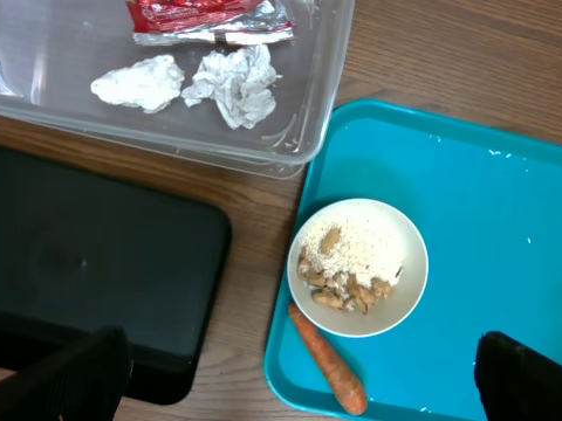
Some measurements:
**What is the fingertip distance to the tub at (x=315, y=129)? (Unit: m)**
That's about 0.181m.

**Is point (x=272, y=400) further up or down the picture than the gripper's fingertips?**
In the picture, point (x=272, y=400) appears further down.

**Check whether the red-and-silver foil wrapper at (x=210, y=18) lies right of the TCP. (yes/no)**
No

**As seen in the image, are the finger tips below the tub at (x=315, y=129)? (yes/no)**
Yes.

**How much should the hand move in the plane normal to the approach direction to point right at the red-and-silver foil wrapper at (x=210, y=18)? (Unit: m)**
It's 0.074m to the left and 0.078m up in the gripper's frame.

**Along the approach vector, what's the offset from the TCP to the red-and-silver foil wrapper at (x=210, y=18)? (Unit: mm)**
Roughly 263mm.

